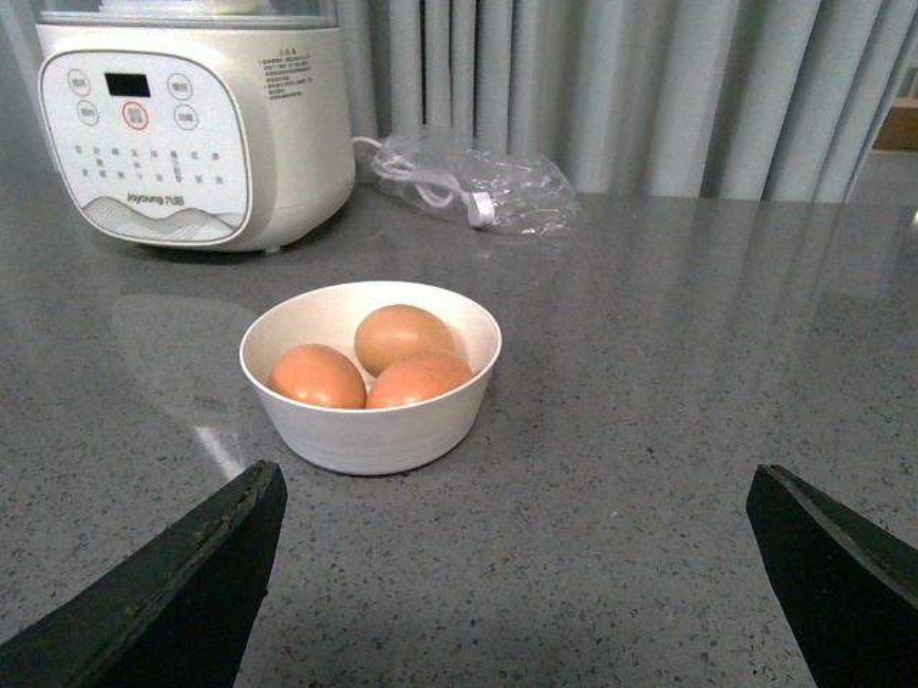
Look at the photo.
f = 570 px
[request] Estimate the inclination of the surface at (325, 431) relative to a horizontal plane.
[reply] 73 deg
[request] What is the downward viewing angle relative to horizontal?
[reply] 30 deg
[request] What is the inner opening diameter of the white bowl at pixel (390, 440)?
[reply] 0.113m
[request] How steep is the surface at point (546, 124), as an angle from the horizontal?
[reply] 90 deg
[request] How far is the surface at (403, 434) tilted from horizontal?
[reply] 75 deg
